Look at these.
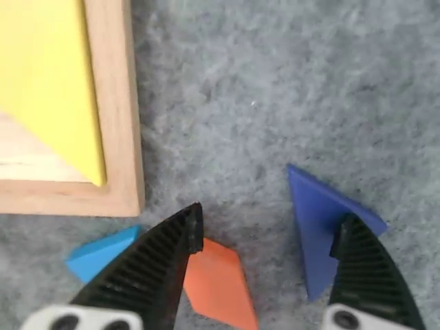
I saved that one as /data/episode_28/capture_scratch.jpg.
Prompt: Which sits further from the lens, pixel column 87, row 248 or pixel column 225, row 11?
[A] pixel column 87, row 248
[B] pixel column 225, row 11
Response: A

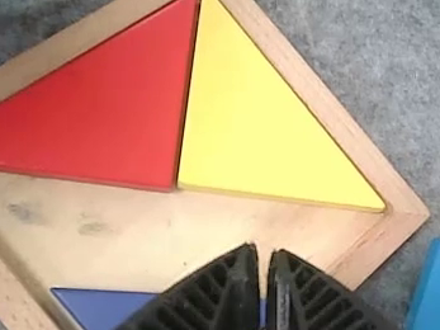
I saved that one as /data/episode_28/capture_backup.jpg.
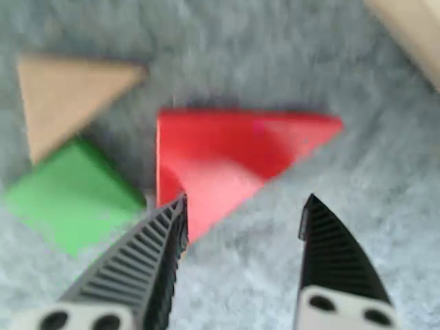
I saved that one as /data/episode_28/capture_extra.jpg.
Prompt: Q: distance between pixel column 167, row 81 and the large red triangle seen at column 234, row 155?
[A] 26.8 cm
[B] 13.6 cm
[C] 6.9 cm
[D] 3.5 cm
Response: D

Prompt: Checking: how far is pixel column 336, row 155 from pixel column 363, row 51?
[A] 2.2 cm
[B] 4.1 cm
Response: B

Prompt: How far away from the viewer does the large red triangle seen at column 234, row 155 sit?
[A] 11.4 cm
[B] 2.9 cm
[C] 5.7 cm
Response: A

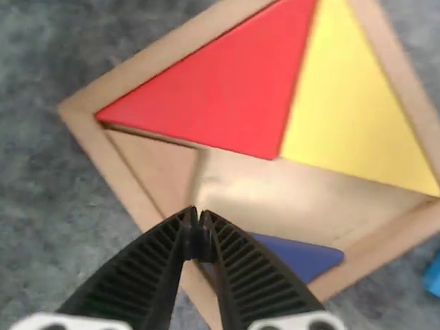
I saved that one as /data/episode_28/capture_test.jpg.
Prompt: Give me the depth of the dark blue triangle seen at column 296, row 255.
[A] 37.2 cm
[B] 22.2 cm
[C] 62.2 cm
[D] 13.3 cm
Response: D

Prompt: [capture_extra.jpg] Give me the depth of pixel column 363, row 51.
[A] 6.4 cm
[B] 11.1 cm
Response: B

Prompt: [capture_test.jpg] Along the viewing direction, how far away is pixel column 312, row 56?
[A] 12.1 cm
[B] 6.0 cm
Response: A

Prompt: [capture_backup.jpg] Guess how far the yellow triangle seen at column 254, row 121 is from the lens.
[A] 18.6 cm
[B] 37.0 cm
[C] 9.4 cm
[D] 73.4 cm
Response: A

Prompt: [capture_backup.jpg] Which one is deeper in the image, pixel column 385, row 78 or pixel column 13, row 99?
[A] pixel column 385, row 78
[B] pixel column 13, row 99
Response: A

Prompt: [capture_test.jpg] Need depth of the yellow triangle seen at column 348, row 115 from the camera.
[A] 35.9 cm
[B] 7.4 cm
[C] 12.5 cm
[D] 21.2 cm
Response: C

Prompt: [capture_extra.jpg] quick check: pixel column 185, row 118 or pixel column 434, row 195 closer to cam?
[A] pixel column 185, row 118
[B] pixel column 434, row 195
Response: A

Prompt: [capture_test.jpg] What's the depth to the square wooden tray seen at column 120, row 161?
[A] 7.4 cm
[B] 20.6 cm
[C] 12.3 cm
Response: C

